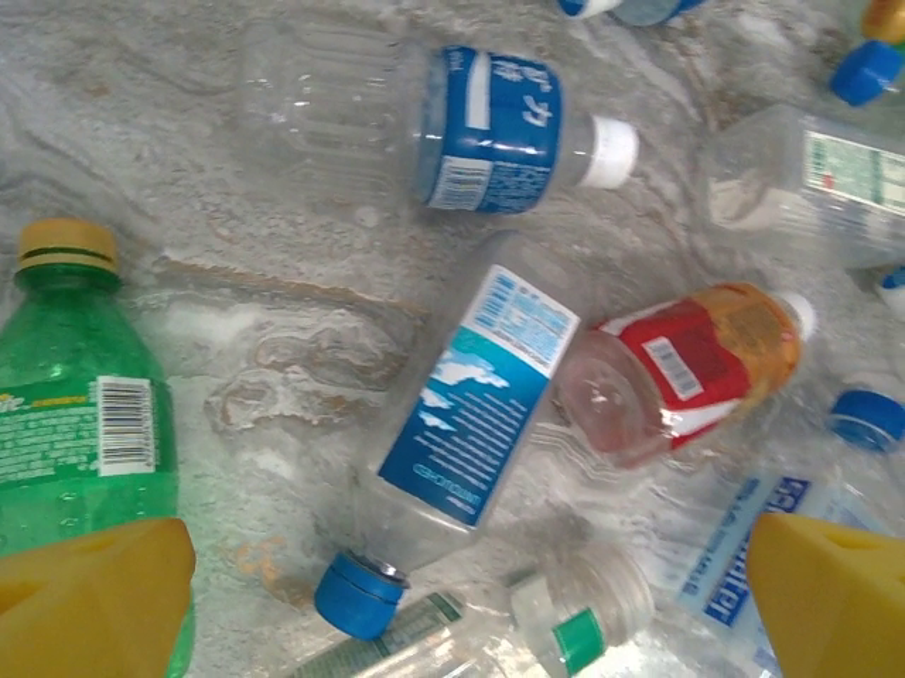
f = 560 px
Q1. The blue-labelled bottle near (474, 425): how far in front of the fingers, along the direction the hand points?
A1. That'd be 98 mm.

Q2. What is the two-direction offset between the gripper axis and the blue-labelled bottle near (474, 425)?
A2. Shift 3 mm to the right and 42 mm down.

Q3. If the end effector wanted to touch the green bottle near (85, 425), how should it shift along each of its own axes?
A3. In the gripper's own frame, the offset from the fingertips to the green bottle near (85, 425) is 115 mm to the left, 23 mm down and 68 mm forward.

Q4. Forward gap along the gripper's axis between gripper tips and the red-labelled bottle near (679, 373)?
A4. Something like 117 mm.

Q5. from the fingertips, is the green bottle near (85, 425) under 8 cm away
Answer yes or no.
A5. No.

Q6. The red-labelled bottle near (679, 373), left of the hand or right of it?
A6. Right for the red-labelled bottle near (679, 373).

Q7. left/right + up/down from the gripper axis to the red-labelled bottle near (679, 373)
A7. Aligning the claw with the red-labelled bottle near (679, 373) in gripper coordinates takes 81 mm to the right and 31 mm down.

